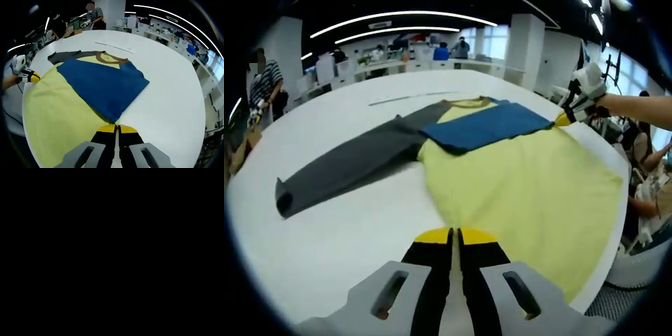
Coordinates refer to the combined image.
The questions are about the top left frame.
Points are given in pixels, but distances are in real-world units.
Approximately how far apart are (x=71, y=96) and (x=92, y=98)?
57mm

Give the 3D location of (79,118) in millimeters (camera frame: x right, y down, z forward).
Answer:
(-72, 58, 128)

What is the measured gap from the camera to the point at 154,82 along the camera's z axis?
18.8 cm

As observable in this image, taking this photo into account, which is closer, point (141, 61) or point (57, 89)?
point (57, 89)

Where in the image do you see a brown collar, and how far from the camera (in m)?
(110, 59), 0.248 m

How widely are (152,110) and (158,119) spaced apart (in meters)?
0.03

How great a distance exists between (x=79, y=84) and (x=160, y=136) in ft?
0.74

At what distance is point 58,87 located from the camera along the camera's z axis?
0.561 feet

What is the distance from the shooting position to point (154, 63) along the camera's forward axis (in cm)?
25.7

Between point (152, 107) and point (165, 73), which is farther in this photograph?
point (165, 73)

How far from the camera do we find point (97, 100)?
0.493 feet

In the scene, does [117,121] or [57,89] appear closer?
[117,121]

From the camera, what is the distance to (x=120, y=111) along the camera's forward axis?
137 millimetres

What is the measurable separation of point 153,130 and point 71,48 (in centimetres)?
55.5

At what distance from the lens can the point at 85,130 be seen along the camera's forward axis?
0.12m

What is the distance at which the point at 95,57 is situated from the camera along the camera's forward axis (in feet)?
0.85

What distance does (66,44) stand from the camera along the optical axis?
0.47 metres

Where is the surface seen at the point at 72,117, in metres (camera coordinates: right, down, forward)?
(-0.089, 0.059, 0.127)
